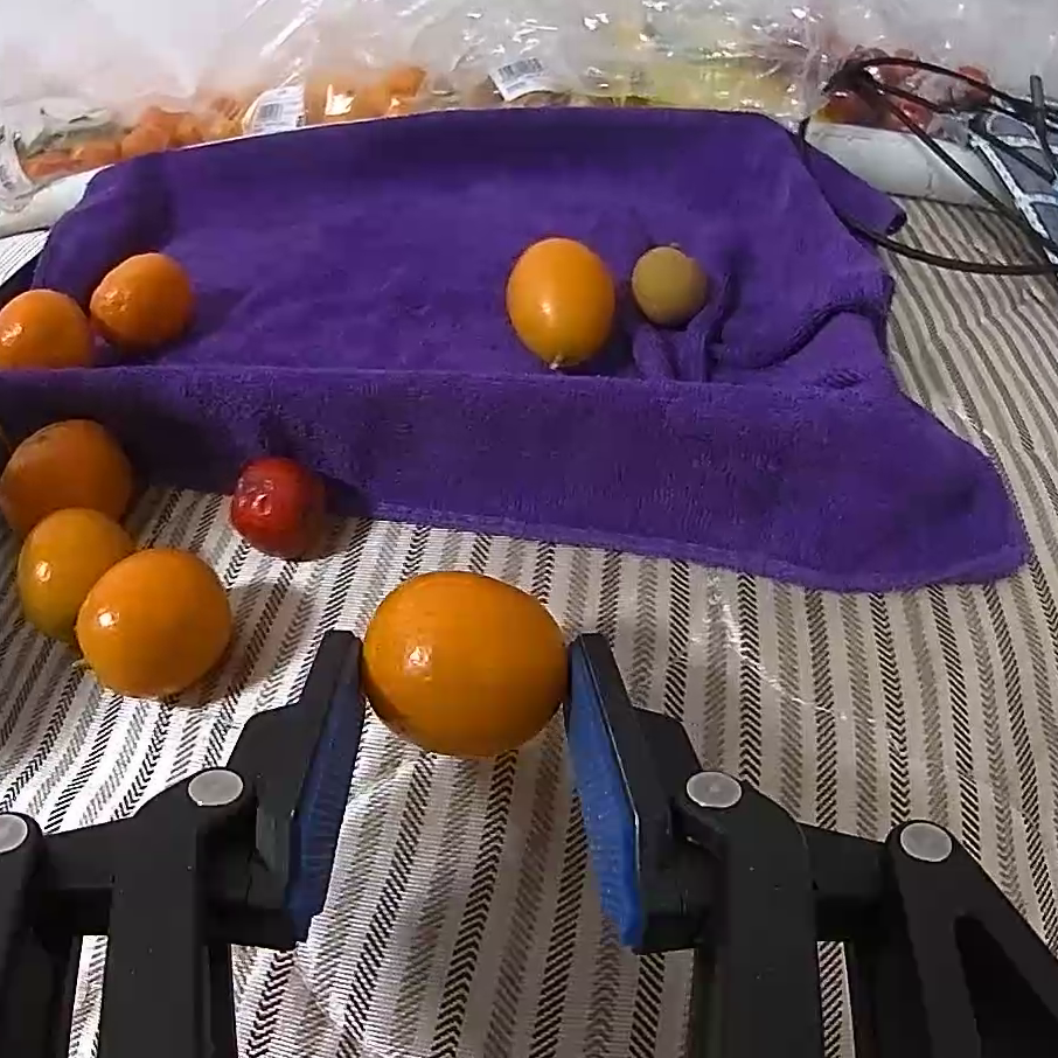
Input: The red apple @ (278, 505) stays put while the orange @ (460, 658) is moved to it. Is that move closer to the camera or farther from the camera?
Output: farther
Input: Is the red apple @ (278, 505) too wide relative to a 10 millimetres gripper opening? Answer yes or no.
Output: Yes
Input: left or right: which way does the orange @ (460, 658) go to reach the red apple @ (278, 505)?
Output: left
